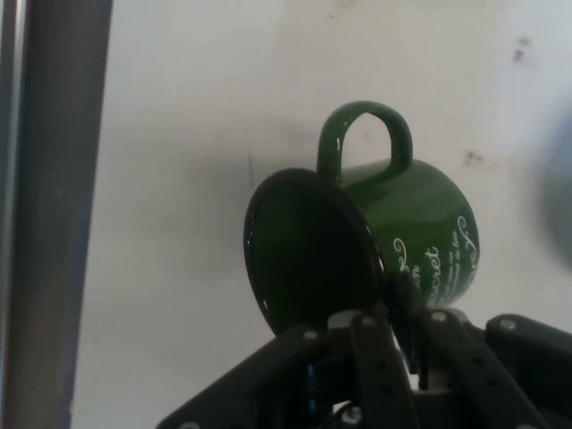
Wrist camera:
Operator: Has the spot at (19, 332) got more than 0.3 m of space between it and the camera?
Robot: yep
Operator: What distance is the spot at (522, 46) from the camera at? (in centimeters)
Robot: roughly 33.2 cm
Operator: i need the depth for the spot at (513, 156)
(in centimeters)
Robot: roughly 34.4 cm
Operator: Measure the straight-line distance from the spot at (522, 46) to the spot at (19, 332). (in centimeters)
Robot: roughly 55.1 cm
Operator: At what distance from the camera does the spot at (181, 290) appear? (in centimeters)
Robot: roughly 42.3 cm
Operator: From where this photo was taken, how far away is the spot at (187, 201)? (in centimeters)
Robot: roughly 40.7 cm
